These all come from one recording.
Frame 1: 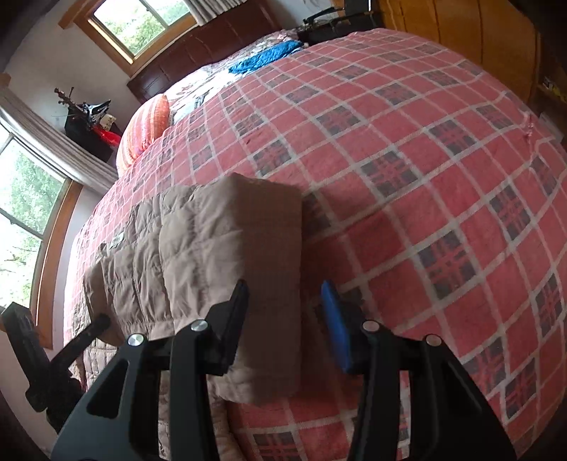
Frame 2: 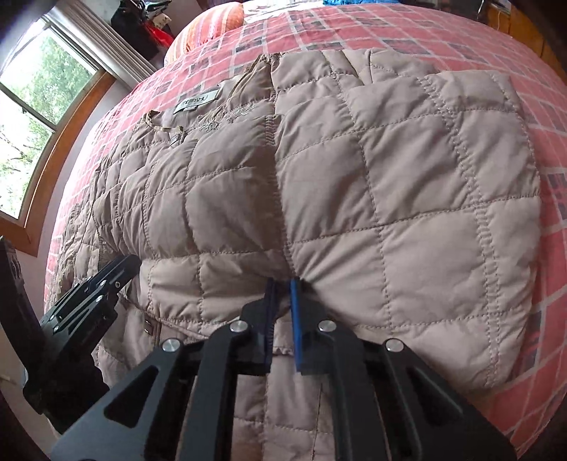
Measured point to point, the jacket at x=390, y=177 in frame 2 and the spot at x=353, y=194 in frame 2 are 19 mm apart.
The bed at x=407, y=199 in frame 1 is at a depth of 150 mm.
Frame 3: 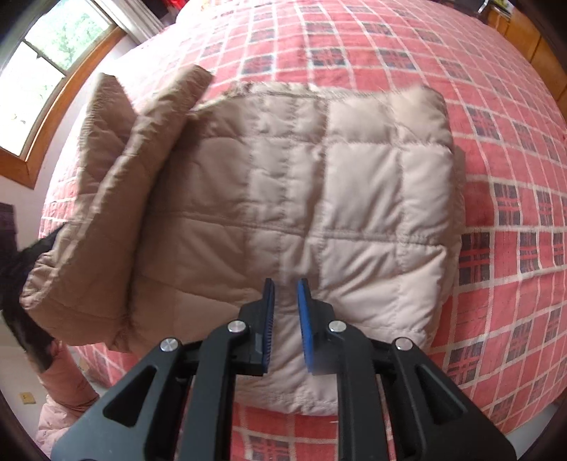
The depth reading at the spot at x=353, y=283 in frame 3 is 120 mm.
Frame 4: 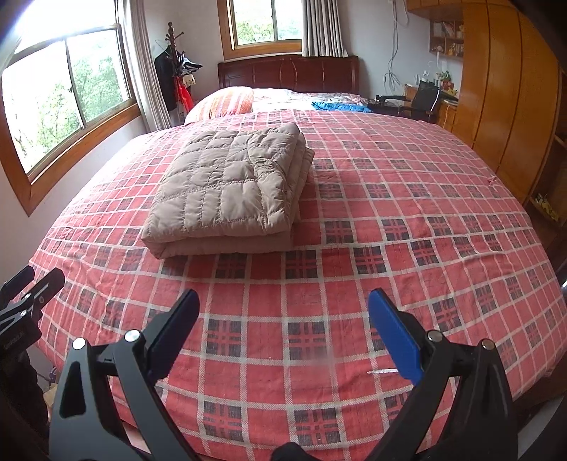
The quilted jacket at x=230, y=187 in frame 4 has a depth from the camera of 266 mm.
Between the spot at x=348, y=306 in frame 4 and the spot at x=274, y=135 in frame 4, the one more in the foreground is the spot at x=348, y=306 in frame 4.
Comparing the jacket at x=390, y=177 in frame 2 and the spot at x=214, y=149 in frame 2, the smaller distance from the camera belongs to the jacket at x=390, y=177 in frame 2.
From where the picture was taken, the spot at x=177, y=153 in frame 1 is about 347 mm away.
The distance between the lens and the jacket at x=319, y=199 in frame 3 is 132 mm.
